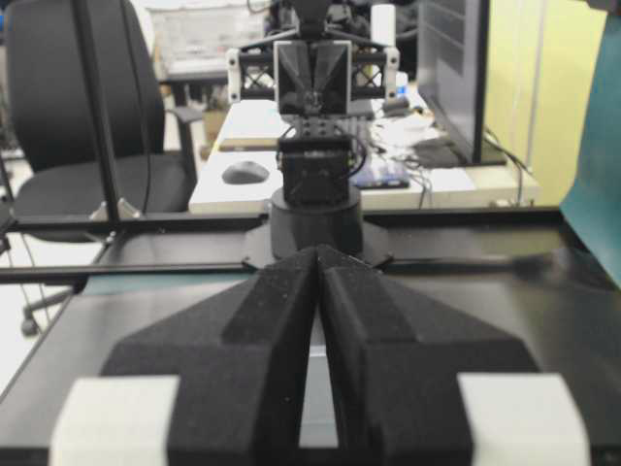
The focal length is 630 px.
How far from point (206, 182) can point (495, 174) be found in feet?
1.80

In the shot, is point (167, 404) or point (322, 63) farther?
point (322, 63)

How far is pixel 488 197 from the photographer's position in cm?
114.3

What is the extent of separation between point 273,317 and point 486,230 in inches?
31.56

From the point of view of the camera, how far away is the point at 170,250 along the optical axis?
84.0 centimetres

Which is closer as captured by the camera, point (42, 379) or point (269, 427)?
point (269, 427)

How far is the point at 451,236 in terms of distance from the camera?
33.34 inches

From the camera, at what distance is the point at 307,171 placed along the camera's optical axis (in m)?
0.70

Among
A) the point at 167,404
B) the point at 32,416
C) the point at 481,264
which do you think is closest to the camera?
the point at 167,404

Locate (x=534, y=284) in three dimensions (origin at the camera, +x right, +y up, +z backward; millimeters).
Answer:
(267, -51, -739)

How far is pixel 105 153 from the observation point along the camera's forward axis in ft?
2.82

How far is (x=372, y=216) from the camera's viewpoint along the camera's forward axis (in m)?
0.89

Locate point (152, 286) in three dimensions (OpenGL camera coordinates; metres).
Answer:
(-0.183, -0.054, -0.751)

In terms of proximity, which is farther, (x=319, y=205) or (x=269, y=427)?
(x=319, y=205)

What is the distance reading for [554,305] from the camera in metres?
0.70

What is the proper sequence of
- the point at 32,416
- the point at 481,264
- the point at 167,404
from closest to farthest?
the point at 167,404
the point at 32,416
the point at 481,264

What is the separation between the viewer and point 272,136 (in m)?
1.42

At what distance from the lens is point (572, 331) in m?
0.66

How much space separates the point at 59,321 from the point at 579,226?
0.66 meters

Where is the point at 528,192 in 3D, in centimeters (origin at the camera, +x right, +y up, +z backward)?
(40.2, 8.9, -114.3)

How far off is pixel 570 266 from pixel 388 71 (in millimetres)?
347

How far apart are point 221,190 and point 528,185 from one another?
556mm
